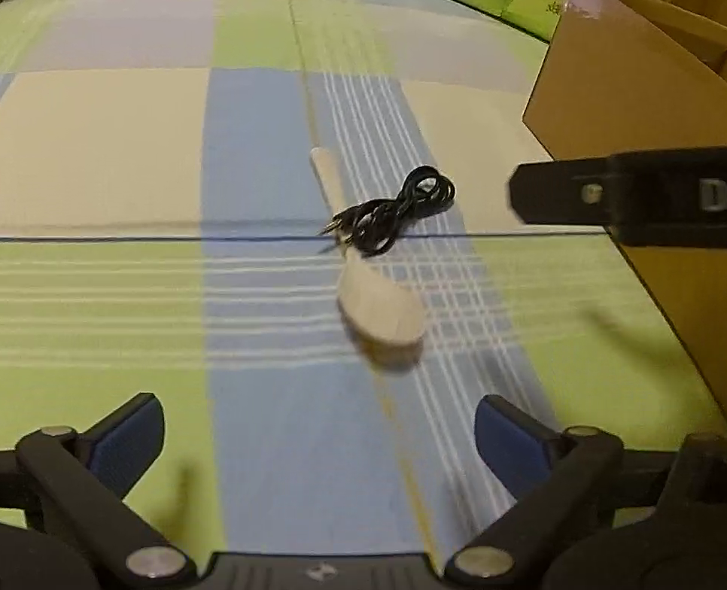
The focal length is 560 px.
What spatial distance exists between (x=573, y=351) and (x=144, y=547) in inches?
9.48

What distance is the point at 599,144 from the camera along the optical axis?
13.20 inches

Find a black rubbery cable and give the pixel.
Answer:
[393, 218]

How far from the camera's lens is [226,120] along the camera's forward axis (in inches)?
12.96

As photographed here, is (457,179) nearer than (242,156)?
No

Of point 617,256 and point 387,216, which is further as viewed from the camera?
point 617,256

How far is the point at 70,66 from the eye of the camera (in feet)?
1.107

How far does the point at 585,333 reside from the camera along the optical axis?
275 millimetres

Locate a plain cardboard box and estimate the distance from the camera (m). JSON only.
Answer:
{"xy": [656, 86], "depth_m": 0.276}

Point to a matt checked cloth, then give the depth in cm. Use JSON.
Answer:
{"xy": [47, 147], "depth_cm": 27.8}

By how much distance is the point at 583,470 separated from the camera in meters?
0.086

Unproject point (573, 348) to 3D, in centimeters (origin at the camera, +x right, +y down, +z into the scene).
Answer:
(10.5, 2.7, 26.7)

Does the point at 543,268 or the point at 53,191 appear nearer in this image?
the point at 53,191

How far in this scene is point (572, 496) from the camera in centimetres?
7.9

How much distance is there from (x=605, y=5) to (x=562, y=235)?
6.03 inches

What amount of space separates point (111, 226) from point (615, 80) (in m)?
0.304

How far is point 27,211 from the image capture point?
24.4cm

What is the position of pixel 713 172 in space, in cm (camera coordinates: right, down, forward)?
(7.8, -2.6, 10.4)

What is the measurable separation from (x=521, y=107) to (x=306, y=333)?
11.79 inches

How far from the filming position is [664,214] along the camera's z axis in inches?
4.64
